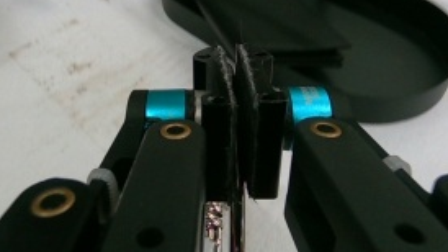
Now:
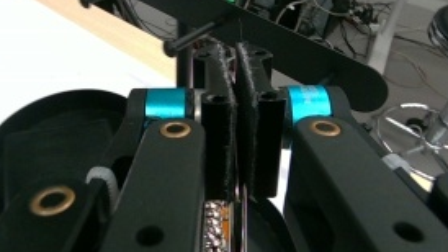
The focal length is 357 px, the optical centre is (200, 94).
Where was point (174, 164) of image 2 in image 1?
on the gripper
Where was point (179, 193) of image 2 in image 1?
on the gripper
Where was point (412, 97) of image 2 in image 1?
out of view
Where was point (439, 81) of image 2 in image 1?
out of view
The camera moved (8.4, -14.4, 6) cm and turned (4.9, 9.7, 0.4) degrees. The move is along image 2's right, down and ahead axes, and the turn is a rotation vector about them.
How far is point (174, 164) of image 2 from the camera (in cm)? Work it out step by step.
Same point in image 1: it moves with the camera, so can't triangulate
Depth ≈ 6.4 cm
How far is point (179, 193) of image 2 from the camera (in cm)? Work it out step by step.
Same point in image 1: it moves with the camera, so can't triangulate
Depth ≈ 5.7 cm
